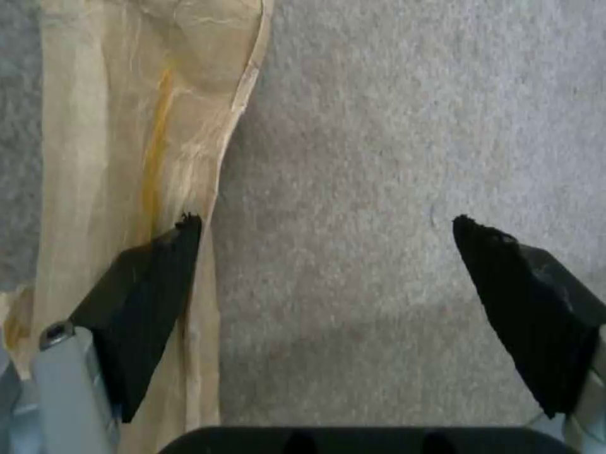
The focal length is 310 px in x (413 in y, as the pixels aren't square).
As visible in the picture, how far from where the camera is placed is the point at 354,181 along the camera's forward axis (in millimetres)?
195

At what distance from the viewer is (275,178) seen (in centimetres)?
16.9

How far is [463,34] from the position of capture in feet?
0.783

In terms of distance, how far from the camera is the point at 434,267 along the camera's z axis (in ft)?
0.786

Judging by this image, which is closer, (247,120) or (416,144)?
(247,120)

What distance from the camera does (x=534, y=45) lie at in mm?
296

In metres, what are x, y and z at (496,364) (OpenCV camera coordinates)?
(0.189, 0.100, 0.296)

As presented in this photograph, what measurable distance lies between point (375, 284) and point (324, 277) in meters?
0.043

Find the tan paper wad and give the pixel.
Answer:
[127,157]

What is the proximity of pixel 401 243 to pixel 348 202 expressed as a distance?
5.3 cm

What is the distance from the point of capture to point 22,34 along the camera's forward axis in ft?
0.362

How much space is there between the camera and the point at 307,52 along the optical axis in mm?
171

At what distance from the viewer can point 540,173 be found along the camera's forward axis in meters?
0.322

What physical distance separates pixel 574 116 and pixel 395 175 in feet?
0.989

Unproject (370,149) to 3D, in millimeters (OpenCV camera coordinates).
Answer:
(44, -38, 199)

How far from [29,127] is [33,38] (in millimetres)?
25

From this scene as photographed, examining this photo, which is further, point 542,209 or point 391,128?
point 542,209

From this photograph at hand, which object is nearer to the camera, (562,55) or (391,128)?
(391,128)
